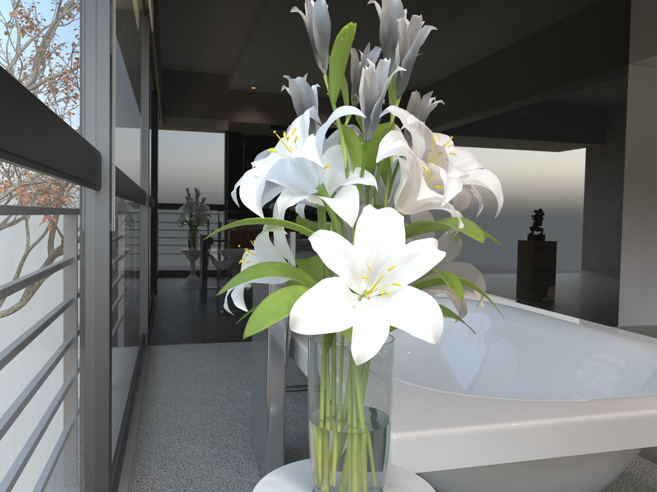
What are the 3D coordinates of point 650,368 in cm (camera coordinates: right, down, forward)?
(107, 43, 190)

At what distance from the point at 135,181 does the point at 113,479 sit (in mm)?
2445

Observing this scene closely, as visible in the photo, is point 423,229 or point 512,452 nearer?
point 423,229

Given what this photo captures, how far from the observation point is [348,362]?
0.85 meters

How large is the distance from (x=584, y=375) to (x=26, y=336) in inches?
85.3

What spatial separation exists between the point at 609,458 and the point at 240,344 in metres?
2.92

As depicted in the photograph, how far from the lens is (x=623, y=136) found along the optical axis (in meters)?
5.00

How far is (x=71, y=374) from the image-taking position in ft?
6.07

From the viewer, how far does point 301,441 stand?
2.36m

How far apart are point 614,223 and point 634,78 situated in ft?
4.24

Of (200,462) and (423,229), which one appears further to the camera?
(200,462)

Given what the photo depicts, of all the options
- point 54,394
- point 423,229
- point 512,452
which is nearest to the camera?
point 423,229

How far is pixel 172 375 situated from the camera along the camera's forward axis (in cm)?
328

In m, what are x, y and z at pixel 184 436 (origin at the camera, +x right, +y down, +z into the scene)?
(-0.60, 0.82, 2.39)

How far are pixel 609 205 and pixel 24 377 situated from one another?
4948 millimetres

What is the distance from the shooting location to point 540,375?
2382mm

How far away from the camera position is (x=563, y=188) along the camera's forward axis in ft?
15.9

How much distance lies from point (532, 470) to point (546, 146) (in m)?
3.80

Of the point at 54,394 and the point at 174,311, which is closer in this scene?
the point at 54,394

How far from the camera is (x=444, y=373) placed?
9.44 ft

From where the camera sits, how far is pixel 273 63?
13.6ft

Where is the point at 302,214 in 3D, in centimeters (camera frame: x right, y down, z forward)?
(-5, -5, 103)

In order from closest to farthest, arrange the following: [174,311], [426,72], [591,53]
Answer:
1. [174,311]
2. [426,72]
3. [591,53]
